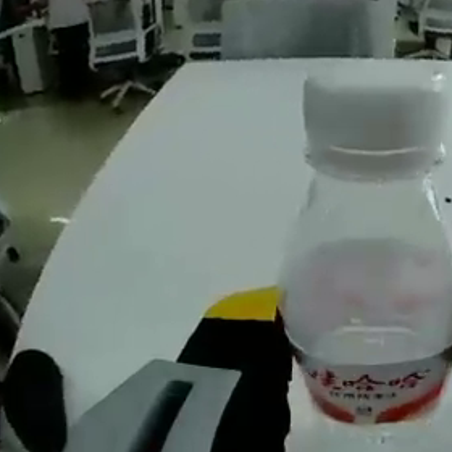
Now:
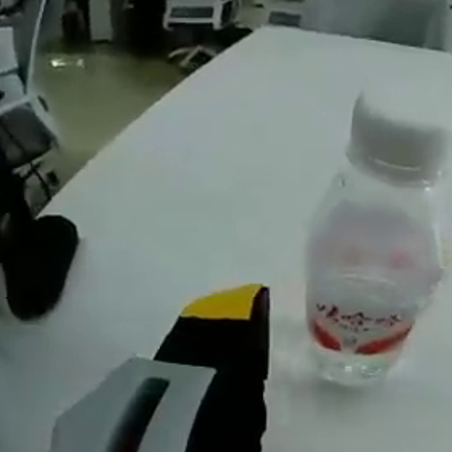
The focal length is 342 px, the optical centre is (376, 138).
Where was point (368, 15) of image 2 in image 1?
[290, 31]
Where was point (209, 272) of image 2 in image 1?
hidden
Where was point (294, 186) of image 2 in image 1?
[247, 263]
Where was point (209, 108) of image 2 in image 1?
[143, 181]
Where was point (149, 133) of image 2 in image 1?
[91, 224]
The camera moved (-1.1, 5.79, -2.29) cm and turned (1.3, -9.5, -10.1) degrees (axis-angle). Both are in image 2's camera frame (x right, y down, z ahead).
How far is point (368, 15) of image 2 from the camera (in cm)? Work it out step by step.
Same point in image 1: (290, 31)
Lens distortion: too large to triangulate
Depth by eye ≈ 94.8 cm
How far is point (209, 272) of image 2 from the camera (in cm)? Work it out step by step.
Same point in image 1: hidden, so can't triangulate
Depth by eye ≈ 22.1 cm
